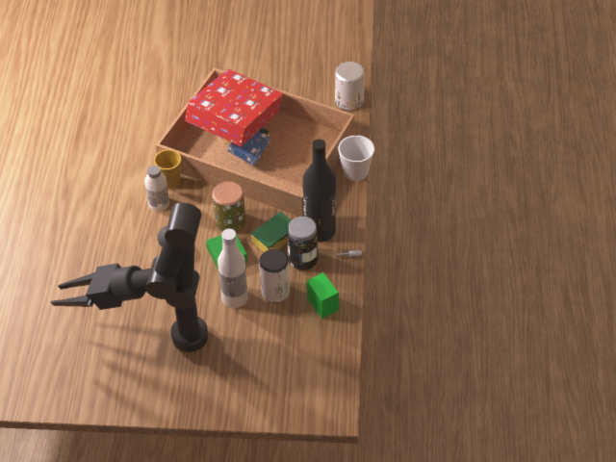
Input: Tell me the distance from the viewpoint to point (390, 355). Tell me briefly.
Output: Measured from the camera, point (390, 355) is 375 cm away.
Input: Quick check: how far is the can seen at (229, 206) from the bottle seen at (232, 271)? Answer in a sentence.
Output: As the crow flies, the can seen at (229, 206) to the bottle seen at (232, 271) is 22 cm.
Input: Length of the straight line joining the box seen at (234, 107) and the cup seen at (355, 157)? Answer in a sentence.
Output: Taking depth into account, the box seen at (234, 107) and the cup seen at (355, 157) are 33 cm apart.
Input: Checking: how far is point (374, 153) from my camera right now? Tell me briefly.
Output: The z-distance from the camera to point (374, 153) is 426 cm.
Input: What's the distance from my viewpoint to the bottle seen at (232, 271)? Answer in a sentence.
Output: The estimated depth of the bottle seen at (232, 271) from the camera is 278 cm.
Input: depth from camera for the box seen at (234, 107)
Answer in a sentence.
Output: The box seen at (234, 107) lies at roughly 308 cm from the camera.
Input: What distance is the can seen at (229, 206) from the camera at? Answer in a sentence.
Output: The can seen at (229, 206) lies at roughly 294 cm from the camera.
